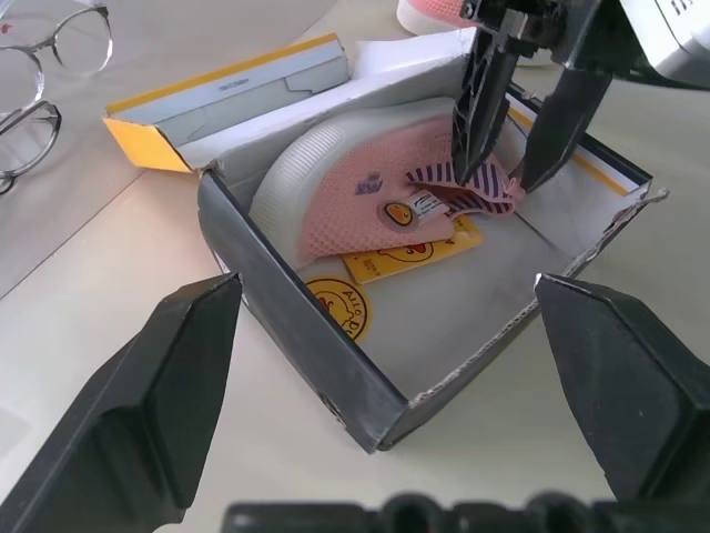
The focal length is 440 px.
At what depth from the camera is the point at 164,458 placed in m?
0.064

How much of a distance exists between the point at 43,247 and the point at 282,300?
0.140 metres

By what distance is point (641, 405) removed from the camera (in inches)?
2.62

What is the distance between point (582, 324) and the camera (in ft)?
0.274

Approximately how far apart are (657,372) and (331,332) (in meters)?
0.089

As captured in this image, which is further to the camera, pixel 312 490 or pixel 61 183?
pixel 61 183

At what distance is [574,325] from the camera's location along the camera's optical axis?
8.7 cm

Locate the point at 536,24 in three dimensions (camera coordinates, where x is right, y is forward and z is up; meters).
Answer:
(0.067, 0.159, 0.090)

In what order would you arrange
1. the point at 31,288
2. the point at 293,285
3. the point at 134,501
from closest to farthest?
the point at 134,501 → the point at 293,285 → the point at 31,288

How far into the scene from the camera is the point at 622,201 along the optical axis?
0.671ft

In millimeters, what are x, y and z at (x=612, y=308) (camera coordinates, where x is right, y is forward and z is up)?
(44, 74, -7)

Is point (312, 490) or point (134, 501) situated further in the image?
point (312, 490)

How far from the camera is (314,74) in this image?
28.5cm

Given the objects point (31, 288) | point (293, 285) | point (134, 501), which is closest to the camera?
point (134, 501)

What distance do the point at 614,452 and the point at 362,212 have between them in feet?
0.540

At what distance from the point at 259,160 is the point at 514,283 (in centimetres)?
14.6

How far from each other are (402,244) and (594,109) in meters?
0.105

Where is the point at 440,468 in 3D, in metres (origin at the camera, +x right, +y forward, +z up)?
(0.035, 0.177, -0.081)

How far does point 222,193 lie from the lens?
0.161m

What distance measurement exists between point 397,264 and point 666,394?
0.170 meters

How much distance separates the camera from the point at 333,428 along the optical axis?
0.182 m

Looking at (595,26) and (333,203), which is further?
(333,203)

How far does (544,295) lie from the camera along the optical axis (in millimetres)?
104
